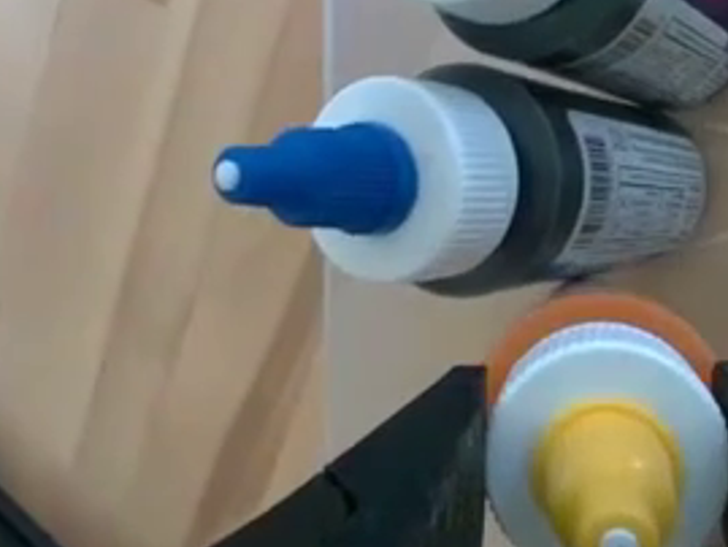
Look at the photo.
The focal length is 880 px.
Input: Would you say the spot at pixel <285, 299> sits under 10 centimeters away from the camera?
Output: No.
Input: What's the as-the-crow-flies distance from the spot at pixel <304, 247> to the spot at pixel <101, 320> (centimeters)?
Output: 9.1 centimeters.
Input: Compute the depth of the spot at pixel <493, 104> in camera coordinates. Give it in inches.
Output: 4.8 inches.
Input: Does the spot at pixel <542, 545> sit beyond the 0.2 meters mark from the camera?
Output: No.
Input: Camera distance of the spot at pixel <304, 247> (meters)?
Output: 0.255 meters.
